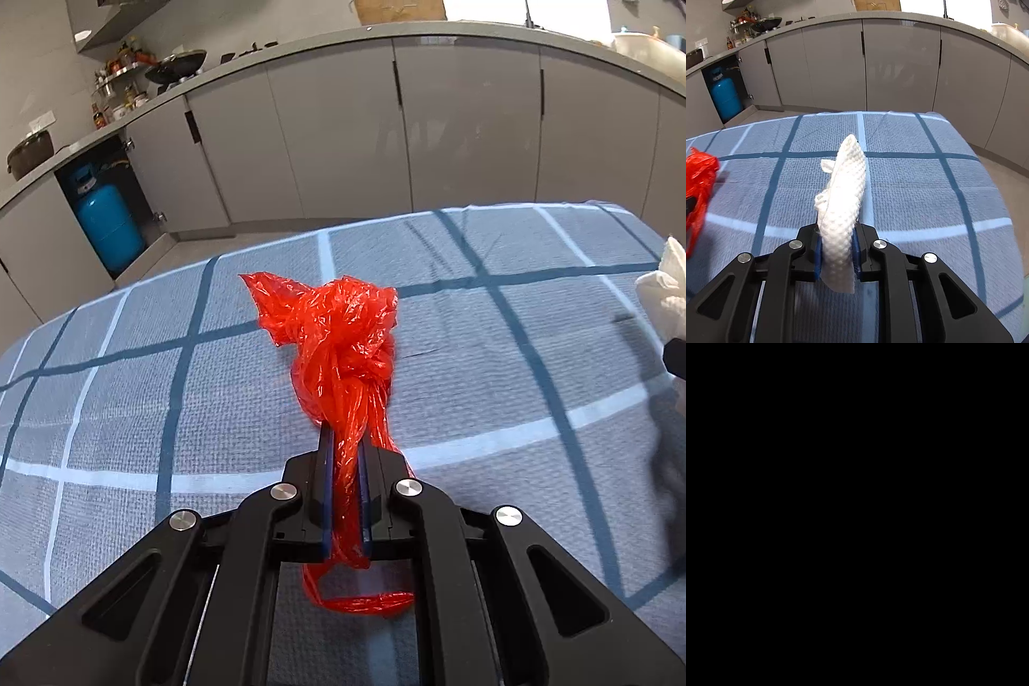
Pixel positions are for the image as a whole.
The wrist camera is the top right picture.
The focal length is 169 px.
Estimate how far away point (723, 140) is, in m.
0.280
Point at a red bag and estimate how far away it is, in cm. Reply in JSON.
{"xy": [697, 172], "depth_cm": 15.4}
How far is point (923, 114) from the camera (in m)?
0.264
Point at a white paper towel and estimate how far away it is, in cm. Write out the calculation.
Pixel: (844, 188)
Opposite edges: (817, 210), (858, 214)
Apparent size = √((858 - 817)² + (214 - 210)²) = 41 px
Physical size ≈ 2.7 cm
Depth = focal length · physical size / apparent size = 169 · 2.7 / 41 = 11.1 cm
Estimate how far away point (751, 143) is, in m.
0.250
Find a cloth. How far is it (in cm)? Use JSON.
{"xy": [916, 188], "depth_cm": 16.1}
